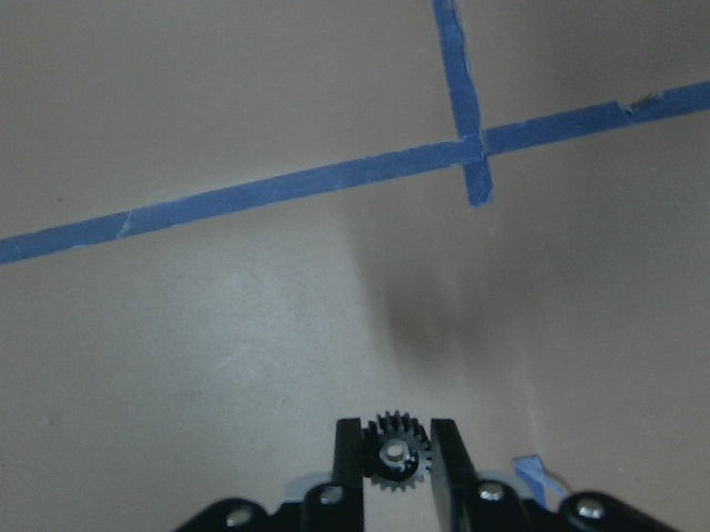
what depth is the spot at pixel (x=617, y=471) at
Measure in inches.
Looks like 8.0 inches.
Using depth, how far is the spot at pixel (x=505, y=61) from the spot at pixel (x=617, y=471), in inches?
About 6.5 inches, straight-line.
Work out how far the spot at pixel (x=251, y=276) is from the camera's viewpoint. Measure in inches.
It's 8.0 inches away.
